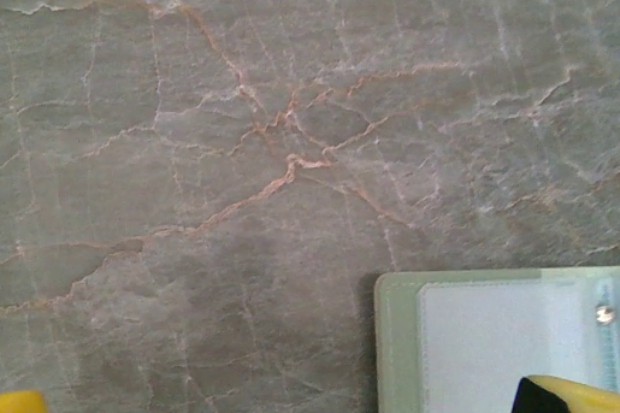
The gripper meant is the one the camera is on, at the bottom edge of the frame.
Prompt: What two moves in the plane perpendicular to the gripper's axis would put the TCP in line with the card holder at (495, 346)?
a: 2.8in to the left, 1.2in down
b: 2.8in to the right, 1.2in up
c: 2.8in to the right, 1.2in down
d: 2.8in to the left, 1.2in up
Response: c

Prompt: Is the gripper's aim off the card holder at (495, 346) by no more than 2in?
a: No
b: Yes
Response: a

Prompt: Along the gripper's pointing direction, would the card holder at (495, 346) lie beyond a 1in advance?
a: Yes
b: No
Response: a

